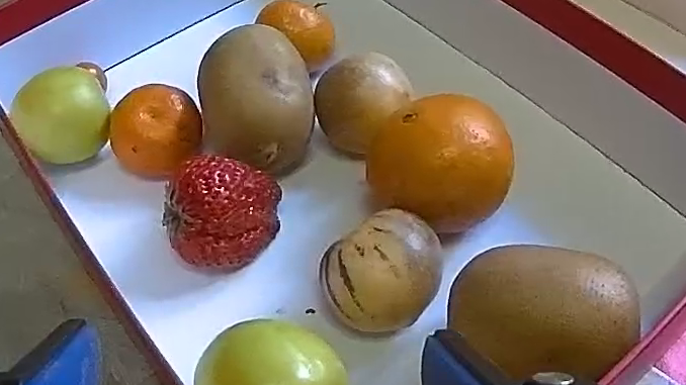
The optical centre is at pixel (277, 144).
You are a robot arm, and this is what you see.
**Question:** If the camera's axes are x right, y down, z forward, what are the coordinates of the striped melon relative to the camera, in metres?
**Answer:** 0.040, 0.039, 0.254

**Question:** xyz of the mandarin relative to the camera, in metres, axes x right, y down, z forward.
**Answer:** -0.048, -0.011, 0.325

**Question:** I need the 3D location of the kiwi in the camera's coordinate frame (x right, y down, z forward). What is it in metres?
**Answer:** 0.087, 0.046, 0.222

